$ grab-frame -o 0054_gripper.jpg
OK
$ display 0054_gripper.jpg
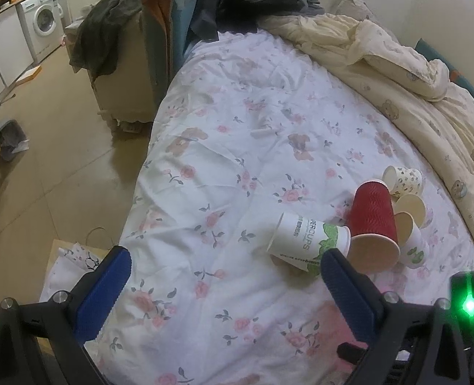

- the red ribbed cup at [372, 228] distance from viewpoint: 23.5cm.
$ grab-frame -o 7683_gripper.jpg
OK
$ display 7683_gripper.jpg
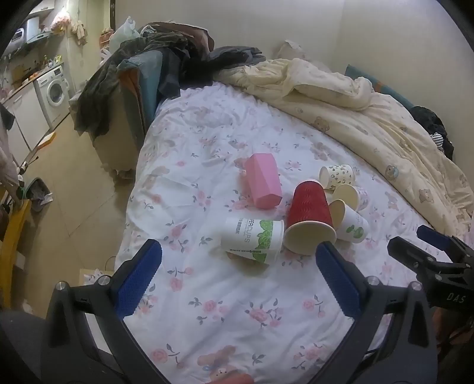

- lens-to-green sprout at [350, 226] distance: 26.6cm.
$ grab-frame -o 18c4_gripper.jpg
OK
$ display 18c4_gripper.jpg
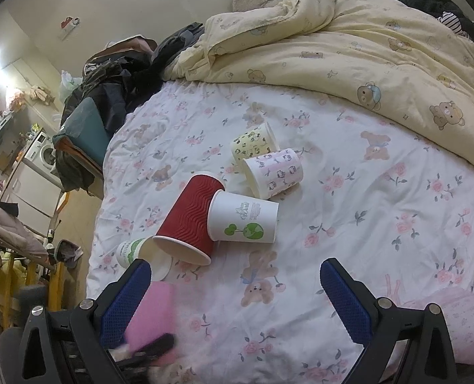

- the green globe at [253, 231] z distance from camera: 24.1cm.
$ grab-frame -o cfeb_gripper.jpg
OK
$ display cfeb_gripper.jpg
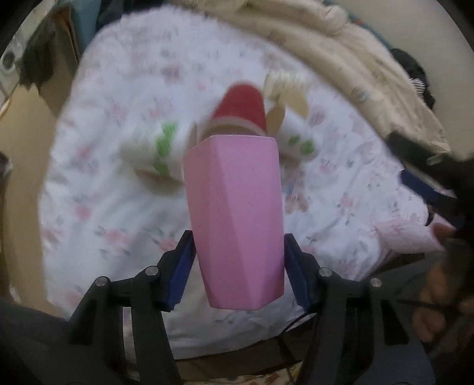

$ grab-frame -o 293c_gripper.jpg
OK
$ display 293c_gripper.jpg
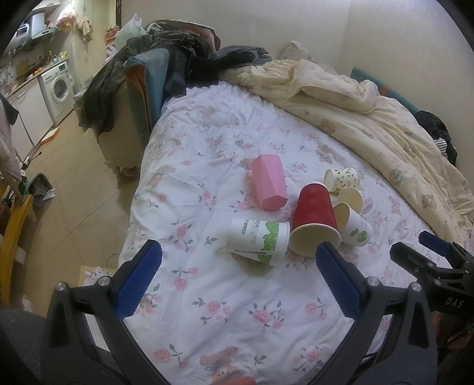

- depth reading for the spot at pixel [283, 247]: 22.8cm.
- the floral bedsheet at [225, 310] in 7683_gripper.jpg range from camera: 20.6cm.
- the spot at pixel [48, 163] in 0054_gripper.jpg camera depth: 80.4cm.
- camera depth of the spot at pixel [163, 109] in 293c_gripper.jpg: 50.8cm.
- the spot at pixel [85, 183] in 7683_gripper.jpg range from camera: 88.6cm.
